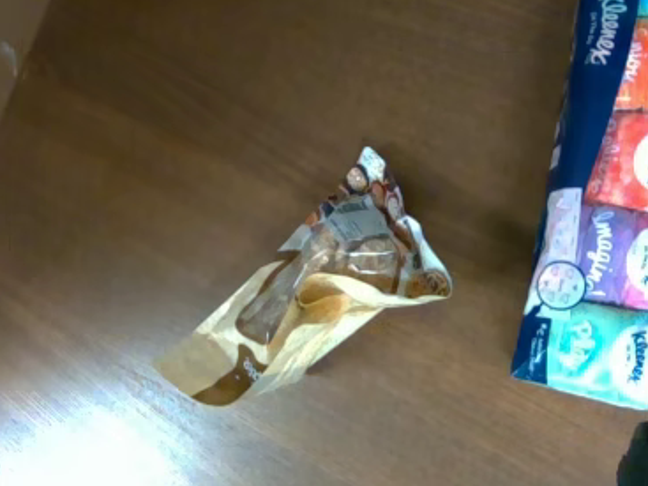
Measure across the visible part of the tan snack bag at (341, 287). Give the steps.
True span ≈ 17.3 cm
Edges: (227, 404), (410, 217)
Span in pixels = sqrt((410 - 227)^2 + (404 - 217)^2) = 262 px
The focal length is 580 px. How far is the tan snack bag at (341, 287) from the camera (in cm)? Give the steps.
Distance from the camera = focal length * true span / span in pixels = 580 * 17.3 / 262 = 38.3 cm
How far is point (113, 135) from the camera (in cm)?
50.7
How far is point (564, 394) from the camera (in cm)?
36.7
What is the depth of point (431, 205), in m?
0.406
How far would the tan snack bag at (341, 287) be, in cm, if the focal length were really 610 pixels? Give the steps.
Distance from the camera = focal length * true span / span in pixels = 610 * 17.3 / 262 = 40.3 cm
